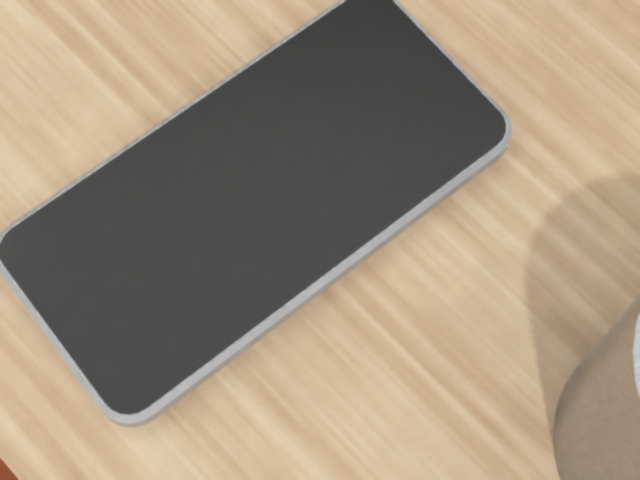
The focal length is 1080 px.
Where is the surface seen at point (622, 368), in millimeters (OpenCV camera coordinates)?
(62, 27, 224)

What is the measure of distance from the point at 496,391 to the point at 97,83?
0.15 metres

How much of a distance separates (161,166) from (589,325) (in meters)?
0.13

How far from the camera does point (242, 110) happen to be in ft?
1.04

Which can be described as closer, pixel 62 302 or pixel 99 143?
pixel 62 302

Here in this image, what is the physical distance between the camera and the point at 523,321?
302mm

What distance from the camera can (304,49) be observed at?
32.4 centimetres

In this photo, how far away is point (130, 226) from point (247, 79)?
57 mm

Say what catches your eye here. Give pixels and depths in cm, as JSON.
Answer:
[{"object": "phone", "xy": [249, 204], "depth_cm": 30.6}]

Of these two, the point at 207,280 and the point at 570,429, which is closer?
the point at 570,429

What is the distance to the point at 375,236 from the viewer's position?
0.30 metres

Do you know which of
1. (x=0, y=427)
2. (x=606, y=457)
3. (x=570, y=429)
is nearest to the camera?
(x=606, y=457)

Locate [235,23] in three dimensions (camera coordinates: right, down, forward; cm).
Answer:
(-2.6, -6.7, 33.7)

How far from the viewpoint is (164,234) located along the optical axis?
0.30 meters

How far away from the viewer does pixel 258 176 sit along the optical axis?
30.9 cm

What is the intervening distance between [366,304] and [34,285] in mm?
92

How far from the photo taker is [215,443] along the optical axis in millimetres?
289

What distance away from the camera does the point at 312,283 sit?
11.70 inches
